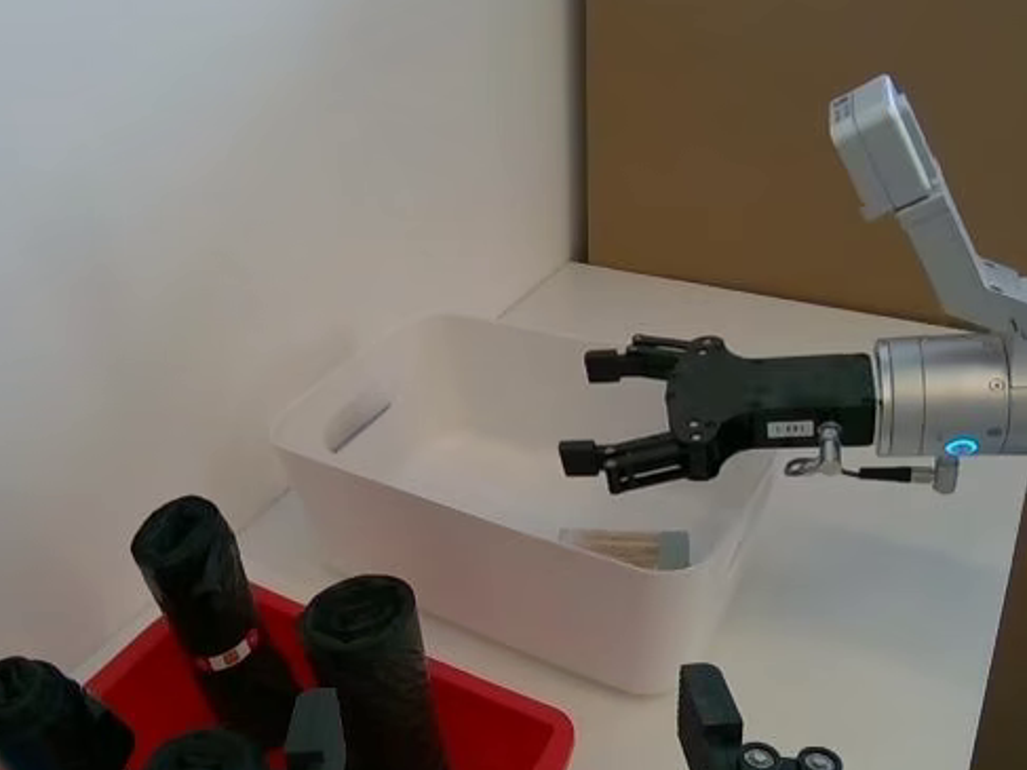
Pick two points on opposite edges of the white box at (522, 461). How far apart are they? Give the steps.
Real span: about 21.6 cm
Edge pixels: (458, 622), (572, 340)
Span in the image = sqrt((572 - 458)^2 + (622 - 340)^2) = 304 px
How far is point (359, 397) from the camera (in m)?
0.622
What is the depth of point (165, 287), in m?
0.530
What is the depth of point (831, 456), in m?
0.392
